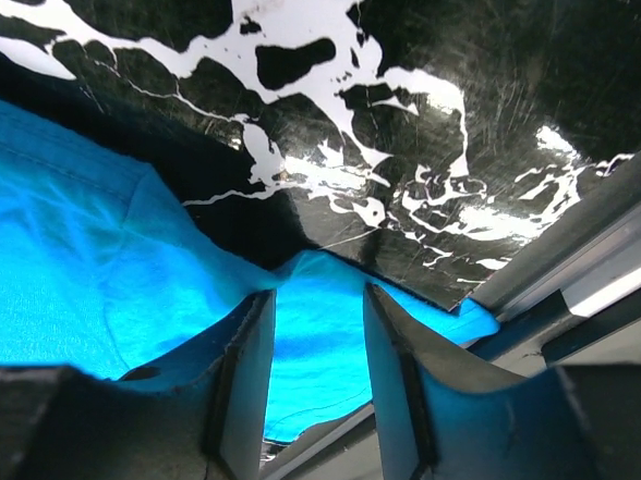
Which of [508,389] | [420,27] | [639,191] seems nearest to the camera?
[508,389]

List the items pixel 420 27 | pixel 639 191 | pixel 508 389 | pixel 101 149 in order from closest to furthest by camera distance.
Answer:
pixel 508 389
pixel 420 27
pixel 101 149
pixel 639 191

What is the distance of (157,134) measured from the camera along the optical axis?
0.345 feet

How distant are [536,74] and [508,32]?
1.3 centimetres

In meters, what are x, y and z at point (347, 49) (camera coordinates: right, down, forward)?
(0.006, -0.039, 0.088)

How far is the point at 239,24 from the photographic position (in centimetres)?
8.4

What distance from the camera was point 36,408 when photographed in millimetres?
33

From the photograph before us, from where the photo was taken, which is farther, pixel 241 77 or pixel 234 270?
pixel 234 270

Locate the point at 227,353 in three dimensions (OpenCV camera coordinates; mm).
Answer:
(-19, 23, 88)

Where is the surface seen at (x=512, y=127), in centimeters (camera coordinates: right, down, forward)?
(4.6, -2.7, 10.2)

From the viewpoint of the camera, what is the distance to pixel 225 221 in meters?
0.129

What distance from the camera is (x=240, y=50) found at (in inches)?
3.48

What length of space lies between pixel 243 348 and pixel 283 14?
0.226 ft

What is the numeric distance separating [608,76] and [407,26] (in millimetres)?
47

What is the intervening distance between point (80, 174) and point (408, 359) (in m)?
0.086

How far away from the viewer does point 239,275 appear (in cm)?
13.8

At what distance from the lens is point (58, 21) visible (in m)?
0.084

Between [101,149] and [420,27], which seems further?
[101,149]

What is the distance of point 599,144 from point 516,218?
0.097 feet

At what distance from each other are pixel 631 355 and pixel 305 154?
160mm

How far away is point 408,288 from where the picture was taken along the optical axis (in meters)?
0.156

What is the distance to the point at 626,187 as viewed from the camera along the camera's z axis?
12.6cm

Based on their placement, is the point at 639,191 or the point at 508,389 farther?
the point at 639,191
